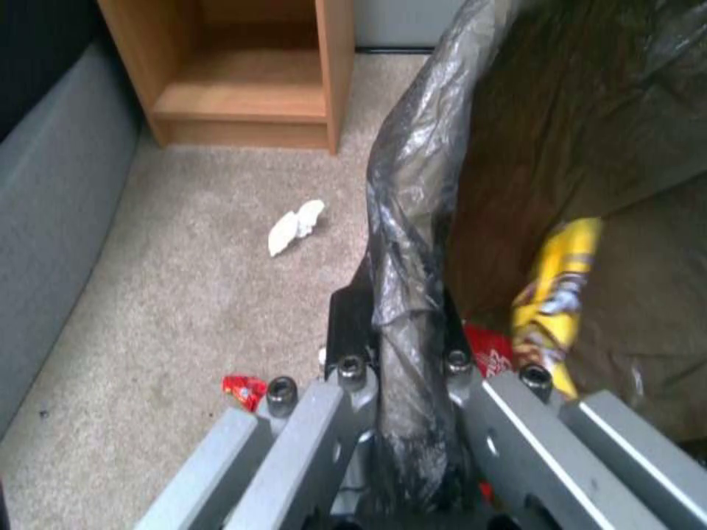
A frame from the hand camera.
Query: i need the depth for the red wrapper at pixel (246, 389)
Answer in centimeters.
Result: Looks like 51.2 cm.
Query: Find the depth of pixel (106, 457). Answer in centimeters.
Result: 48.2 cm from the camera.
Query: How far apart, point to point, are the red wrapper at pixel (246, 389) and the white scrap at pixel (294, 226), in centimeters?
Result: Roughly 23.8 cm in a straight line.
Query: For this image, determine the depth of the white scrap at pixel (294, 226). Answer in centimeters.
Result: It's about 65.3 cm away.
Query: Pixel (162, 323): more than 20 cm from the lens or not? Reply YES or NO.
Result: YES
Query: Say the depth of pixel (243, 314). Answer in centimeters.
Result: 59.5 cm.
